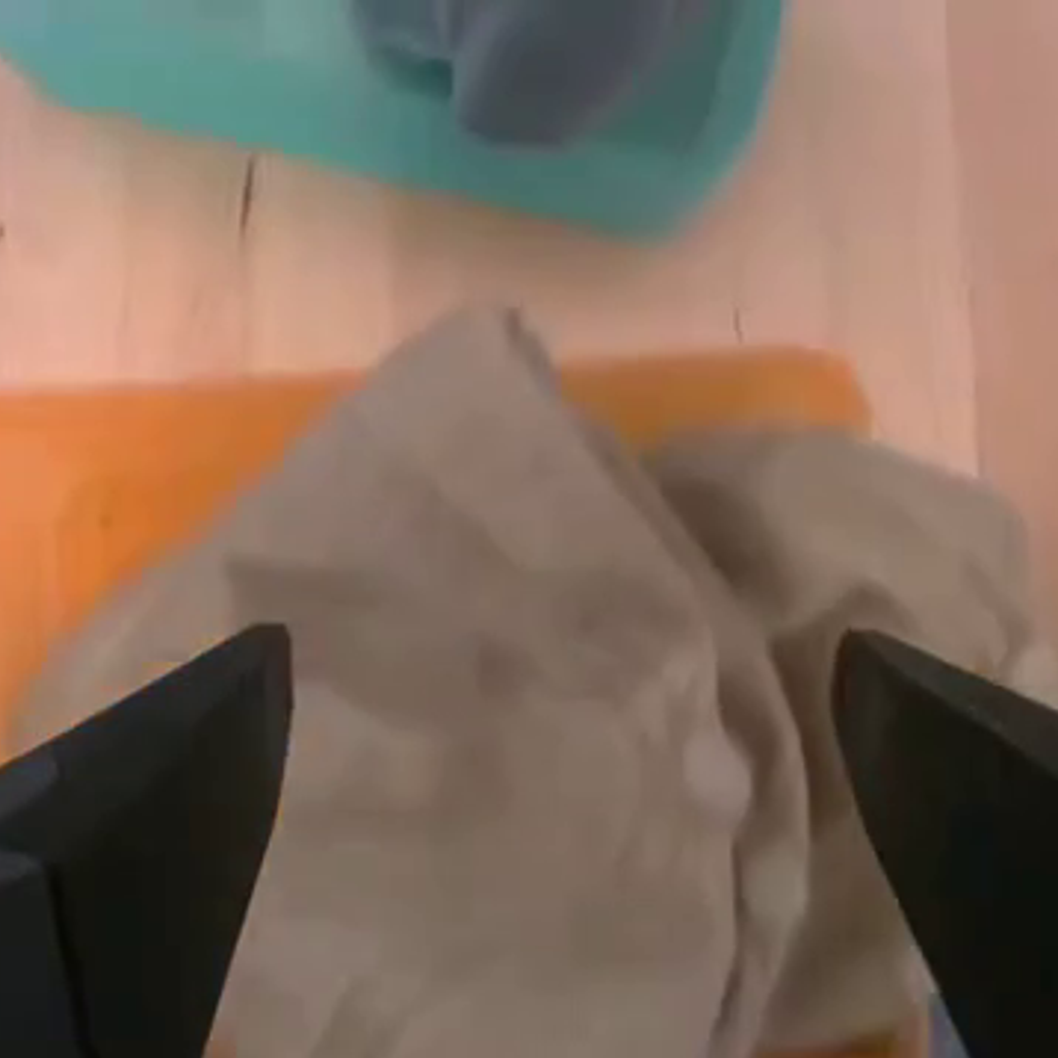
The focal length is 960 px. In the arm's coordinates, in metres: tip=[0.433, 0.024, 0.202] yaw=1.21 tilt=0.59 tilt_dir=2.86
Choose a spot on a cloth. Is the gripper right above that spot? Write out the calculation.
Cloth: pixel (574, 885)
Going straight down, the gripper lands at: (541, 717)
Error right in the picture ≈ 0.006 m
Error up in the picture ≈ -0.029 m
Picture right, in the arm's axes = (cos(yaw), sin(yaw)) = (cos(1.21), sin(1.21)) = (0.353, 0.936)
Picture up, in the arm's axes = (-sin(yaw), cos(yaw)) = (-0.936, 0.353)
Move = error right × picture right + error up × picture up = 0.006 × (0.353, 0.936) + (-0.029) × (-0.936, 0.353) = (0.029, -0.005) m
Target = tip + move = (0.433, 0.024) + (0.029, -0.005) = (0.462, 0.019) m
Length of the move = √(0.029² + (-0.005)²) = 0.029 m
Lined up (within 0.02 m)? 0.029 ≥ 0.02, so no
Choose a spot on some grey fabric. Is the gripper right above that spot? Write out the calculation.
Grey fabric: pixel (548, 57)
Going straight down, the gripper lands at: (541, 717)
Error right in the picture ≈ 0.005 m
Error up in the picture ≈ 0.158 m
Picture right, in the arm's axes = (cos(yaw), sin(yaw)) = (cos(1.21), sin(1.21)) = (0.353, 0.936)
Picture up, in the arm's axes = (-sin(yaw), cos(yaw)) = (-0.936, 0.353)
Move = error right × picture right + error up × picture up = 0.005 × (0.353, 0.936) + 0.158 × (-0.936, 0.353) = (-0.146, 0.060) m
Target = tip + move = (0.433, 0.024) + (-0.146, 0.060) = (0.287, 0.084) m
Length of the move = √((-0.146)² + 0.060²) = 0.158 m
Lined up (within 0.02 m)? 0.158 ≥ 0.02, so no
